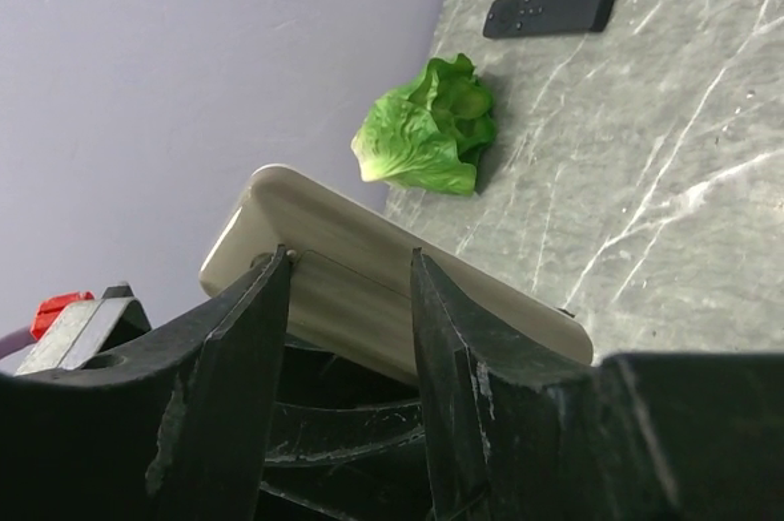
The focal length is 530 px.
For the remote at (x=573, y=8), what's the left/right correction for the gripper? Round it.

right 16 centimeters

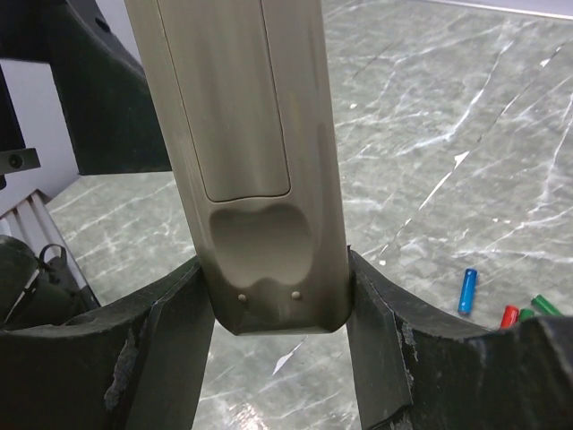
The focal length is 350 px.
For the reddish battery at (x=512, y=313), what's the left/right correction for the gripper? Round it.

right 19 centimeters

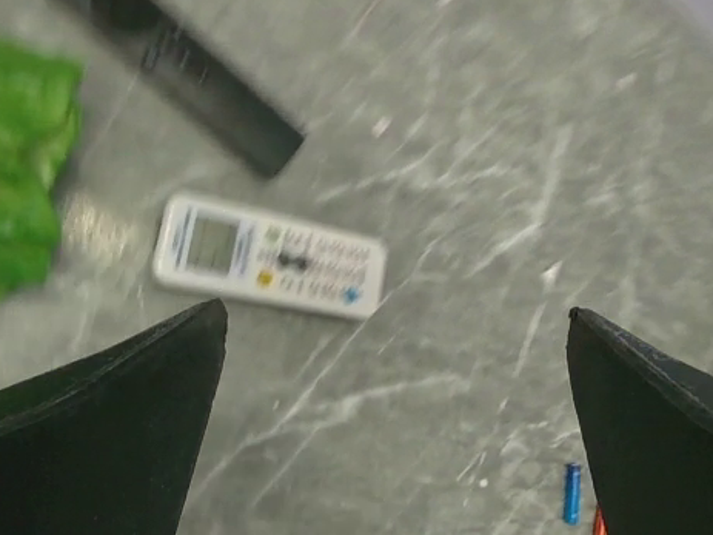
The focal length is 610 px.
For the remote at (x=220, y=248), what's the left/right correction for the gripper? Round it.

left 10 centimeters

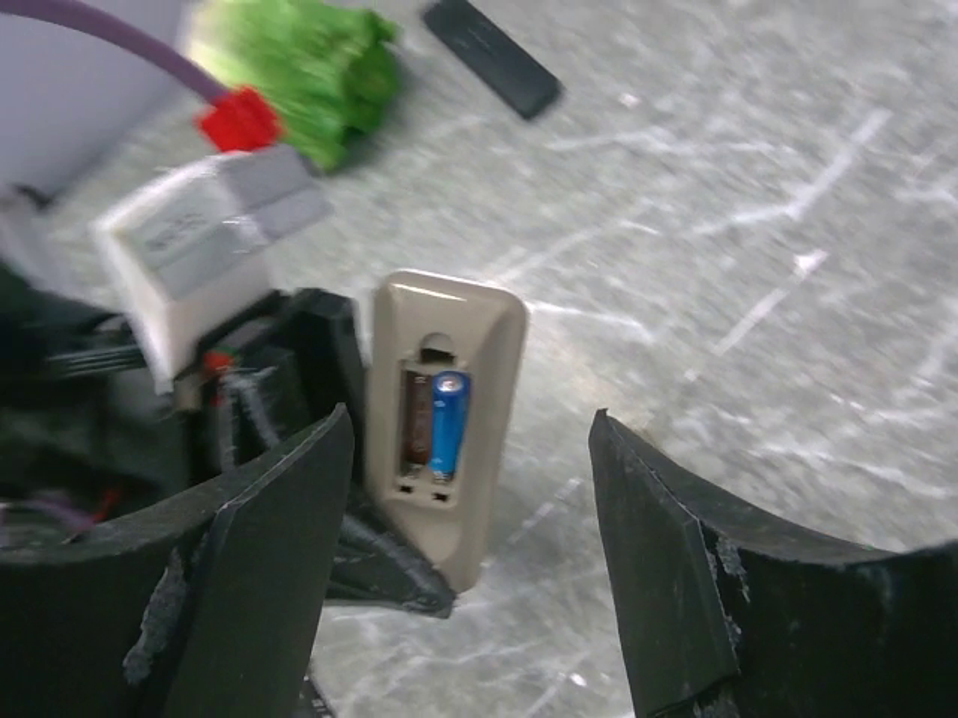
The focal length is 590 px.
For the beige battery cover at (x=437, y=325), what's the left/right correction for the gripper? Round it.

left 1 centimeter

